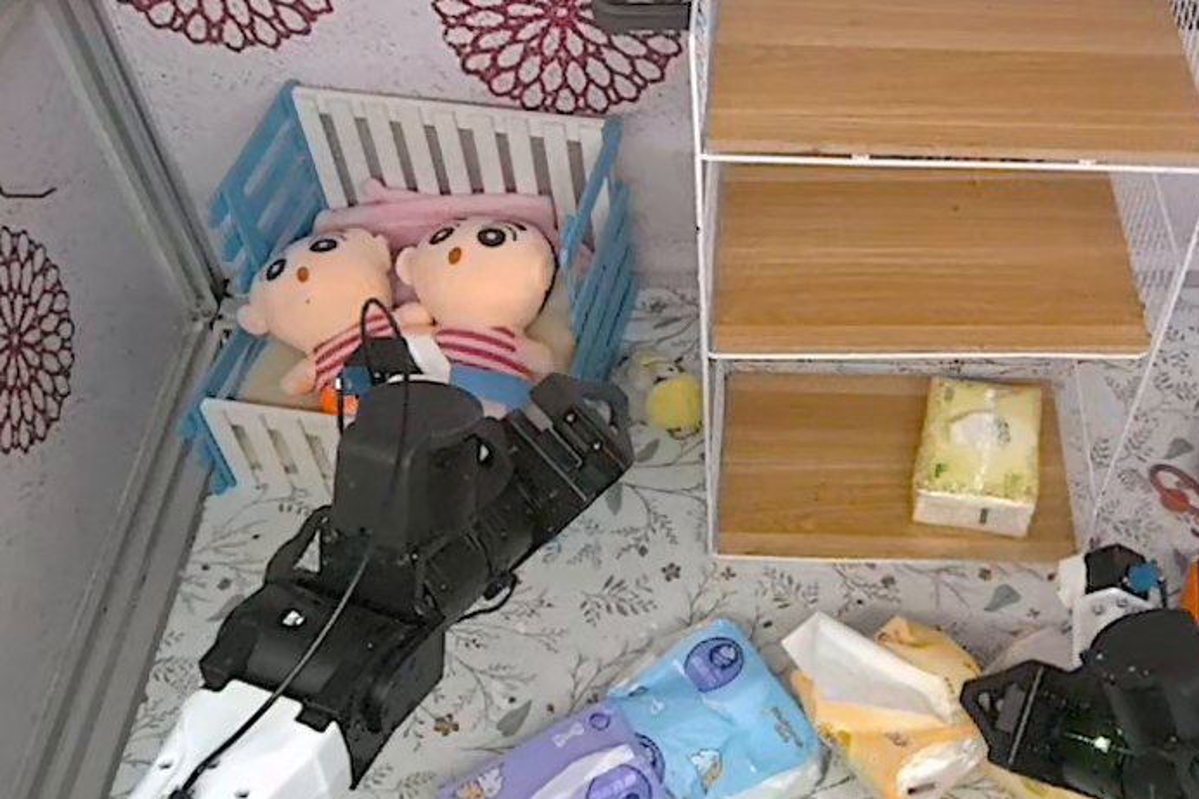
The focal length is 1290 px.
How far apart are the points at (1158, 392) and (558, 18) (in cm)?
61.8
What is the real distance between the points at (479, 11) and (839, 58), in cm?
40.7
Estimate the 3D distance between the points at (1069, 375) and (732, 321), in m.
0.416
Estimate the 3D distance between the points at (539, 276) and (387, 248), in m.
0.149
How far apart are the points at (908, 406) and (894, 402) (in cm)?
1.2
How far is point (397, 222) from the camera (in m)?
1.149
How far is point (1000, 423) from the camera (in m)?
1.041
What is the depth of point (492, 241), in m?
1.024
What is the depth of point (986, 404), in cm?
106.6
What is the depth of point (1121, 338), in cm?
86.0
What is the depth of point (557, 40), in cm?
109.1
